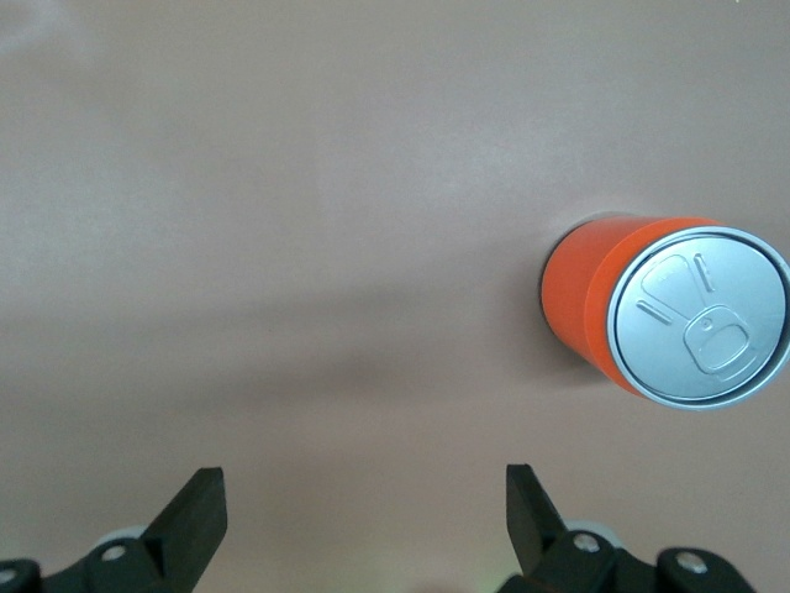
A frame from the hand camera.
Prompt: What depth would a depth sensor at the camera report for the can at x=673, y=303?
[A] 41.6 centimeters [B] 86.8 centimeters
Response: [A] 41.6 centimeters

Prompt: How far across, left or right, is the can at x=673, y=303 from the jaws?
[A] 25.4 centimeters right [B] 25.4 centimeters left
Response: [A] 25.4 centimeters right

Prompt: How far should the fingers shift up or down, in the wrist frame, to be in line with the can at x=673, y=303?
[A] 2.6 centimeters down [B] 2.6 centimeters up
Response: [B] 2.6 centimeters up

